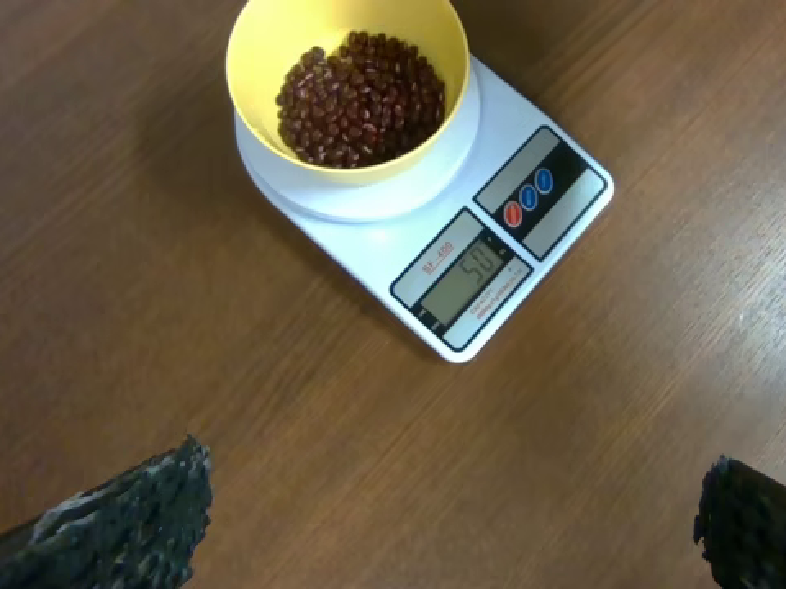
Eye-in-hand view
Q: sideways move needed to align with the bowl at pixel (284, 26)?
a. right 10 cm
b. left 10 cm
A: b
Q: Compute the depth of the bowl in camera coordinates.
a. 8 cm
b. 29 cm
c. 15 cm
A: b
Q: aligned with the scale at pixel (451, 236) within 1.6 cm?
a. Yes
b. No
A: b
Q: If the end effector travels 50 cm straight along where it's pointed, does it stop short of the scale?
a. No
b. Yes
A: a
